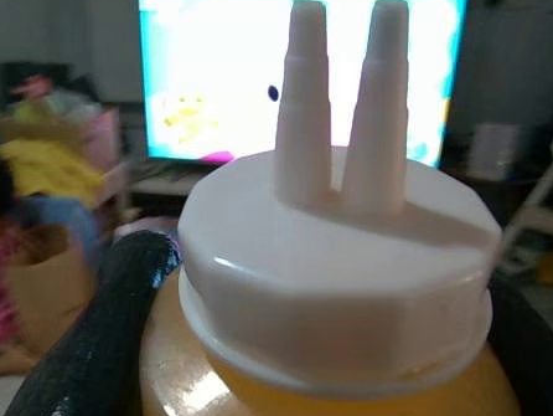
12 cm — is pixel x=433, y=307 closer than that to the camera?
Yep.
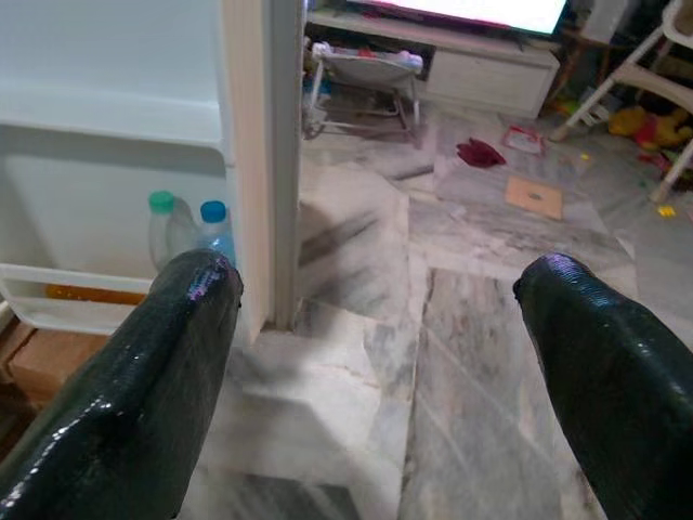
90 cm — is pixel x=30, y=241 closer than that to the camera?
Yep.
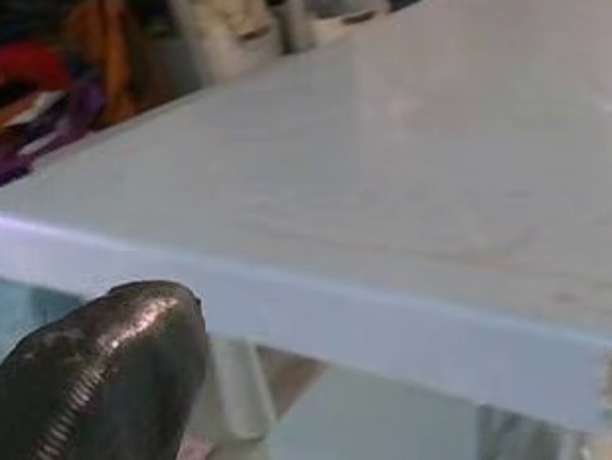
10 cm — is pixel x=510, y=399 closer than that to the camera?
Nope.
